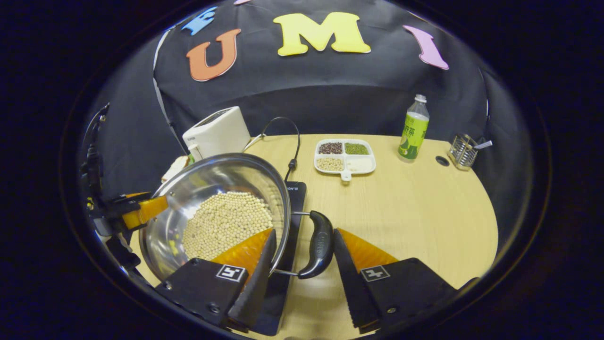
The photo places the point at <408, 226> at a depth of 22.3 centimeters.
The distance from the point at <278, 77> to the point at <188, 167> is 49.5 centimeters.
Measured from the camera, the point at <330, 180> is 35.1 centimeters away.
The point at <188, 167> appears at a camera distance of 22.9 centimeters.
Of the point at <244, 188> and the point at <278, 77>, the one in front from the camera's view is the point at <244, 188>.
